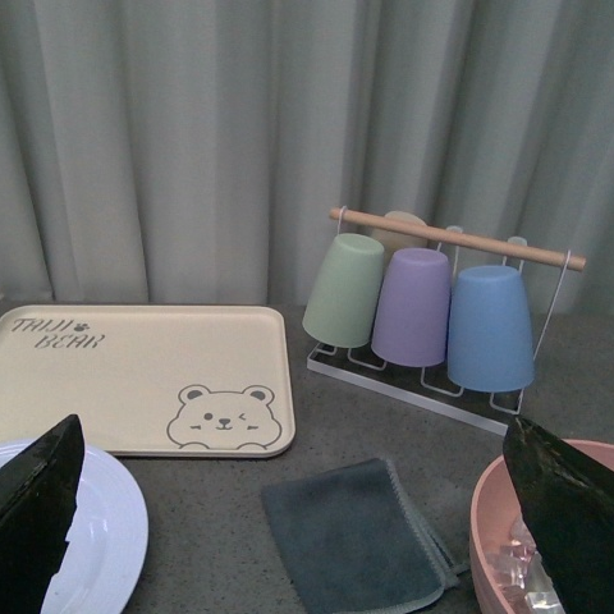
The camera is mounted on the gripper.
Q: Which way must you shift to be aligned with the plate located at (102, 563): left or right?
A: Left
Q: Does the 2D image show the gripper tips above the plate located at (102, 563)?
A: Yes
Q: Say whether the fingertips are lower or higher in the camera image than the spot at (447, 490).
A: Higher
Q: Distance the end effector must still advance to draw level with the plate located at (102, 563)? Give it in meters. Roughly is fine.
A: 0.15 meters
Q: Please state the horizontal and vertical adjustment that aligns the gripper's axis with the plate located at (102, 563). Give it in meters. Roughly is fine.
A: Left by 0.11 meters and down by 0.27 meters
